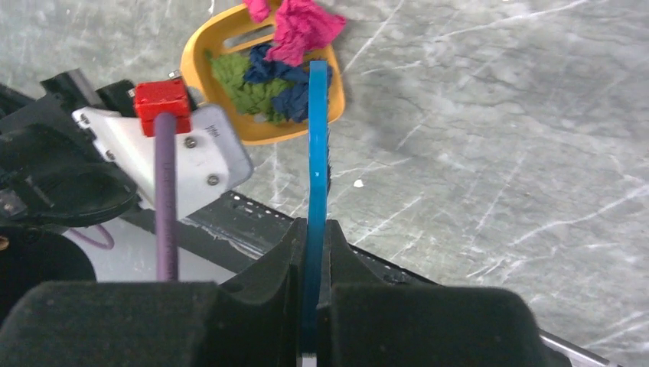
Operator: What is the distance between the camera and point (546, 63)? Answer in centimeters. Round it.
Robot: Estimated at 23 centimeters.
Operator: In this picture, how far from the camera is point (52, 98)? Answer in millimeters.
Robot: 161 millimeters or so.
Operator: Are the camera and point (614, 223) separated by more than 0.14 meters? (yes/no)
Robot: Yes
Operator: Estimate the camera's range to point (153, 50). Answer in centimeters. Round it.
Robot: Roughly 31 centimeters.
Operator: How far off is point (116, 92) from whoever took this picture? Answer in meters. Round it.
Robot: Depth: 0.17 meters.
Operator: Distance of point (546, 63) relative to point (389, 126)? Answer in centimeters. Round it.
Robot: They're about 12 centimeters apart.
